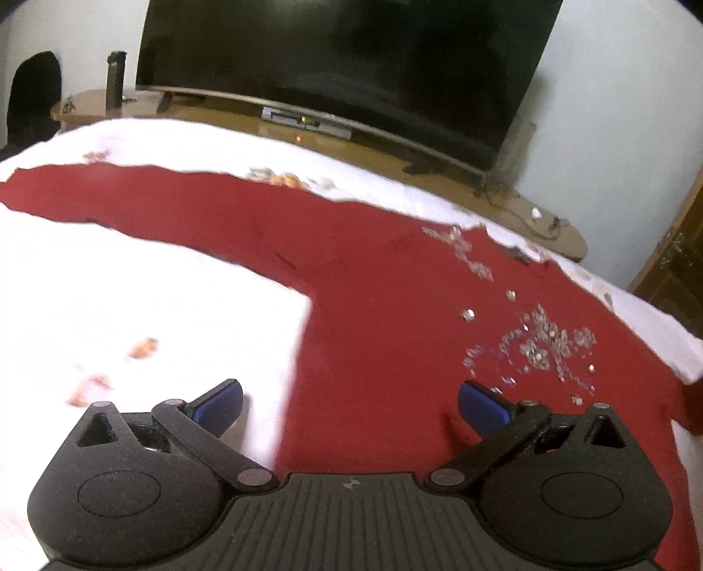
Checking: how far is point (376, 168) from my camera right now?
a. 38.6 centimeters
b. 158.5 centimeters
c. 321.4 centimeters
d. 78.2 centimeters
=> d
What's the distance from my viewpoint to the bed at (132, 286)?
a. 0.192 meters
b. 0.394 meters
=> a
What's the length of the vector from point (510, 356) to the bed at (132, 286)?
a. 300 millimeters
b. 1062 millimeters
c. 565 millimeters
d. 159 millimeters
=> a
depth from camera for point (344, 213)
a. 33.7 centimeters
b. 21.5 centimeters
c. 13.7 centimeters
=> a
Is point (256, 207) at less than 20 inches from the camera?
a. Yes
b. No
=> a
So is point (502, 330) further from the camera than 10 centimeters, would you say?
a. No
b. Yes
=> b
